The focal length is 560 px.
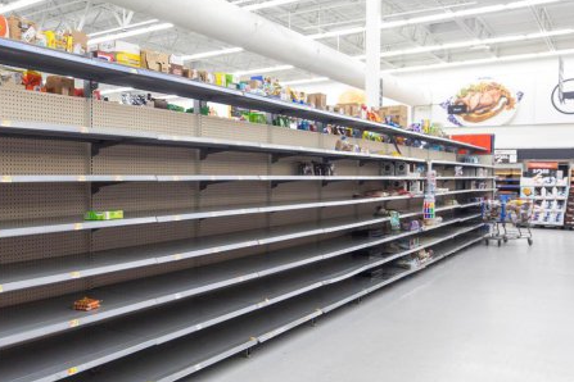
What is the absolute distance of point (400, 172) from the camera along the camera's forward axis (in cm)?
866

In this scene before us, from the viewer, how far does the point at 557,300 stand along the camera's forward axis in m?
7.29

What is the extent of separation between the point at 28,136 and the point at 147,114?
1.02 metres

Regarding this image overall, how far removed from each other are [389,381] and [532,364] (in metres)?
1.34

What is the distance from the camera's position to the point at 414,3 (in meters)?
14.2

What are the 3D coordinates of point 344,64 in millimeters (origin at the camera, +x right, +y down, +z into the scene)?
(1061, -2530, 11598)

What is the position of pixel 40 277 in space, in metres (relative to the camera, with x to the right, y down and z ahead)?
(-1.30, 0.45, 2.74)

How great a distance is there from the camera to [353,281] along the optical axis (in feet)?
23.9

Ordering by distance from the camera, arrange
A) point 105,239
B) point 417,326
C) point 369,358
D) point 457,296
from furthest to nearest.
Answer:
point 457,296
point 417,326
point 369,358
point 105,239

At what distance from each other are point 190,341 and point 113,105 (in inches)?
75.0

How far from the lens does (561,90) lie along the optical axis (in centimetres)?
1769

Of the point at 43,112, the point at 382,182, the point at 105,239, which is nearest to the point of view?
the point at 43,112

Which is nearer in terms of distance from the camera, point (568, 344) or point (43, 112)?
point (43, 112)

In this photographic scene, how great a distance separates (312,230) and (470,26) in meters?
12.8

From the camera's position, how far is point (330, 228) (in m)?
5.99

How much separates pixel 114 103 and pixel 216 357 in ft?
6.36

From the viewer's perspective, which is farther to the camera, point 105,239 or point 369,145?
point 369,145

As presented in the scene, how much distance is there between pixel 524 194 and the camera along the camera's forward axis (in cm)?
1773

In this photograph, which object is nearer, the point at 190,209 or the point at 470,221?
the point at 190,209

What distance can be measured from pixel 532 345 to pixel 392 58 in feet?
51.8

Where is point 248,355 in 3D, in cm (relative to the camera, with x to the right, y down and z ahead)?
(-34, 134, 448)

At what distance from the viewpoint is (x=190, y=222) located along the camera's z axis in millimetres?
4946

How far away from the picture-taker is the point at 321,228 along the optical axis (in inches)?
229
